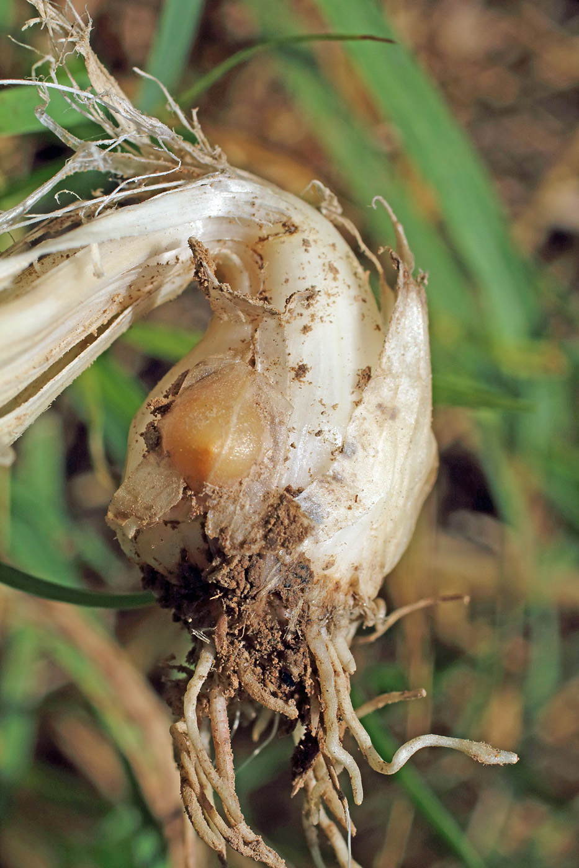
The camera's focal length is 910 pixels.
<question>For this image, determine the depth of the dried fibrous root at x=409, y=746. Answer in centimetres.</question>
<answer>7.3</answer>
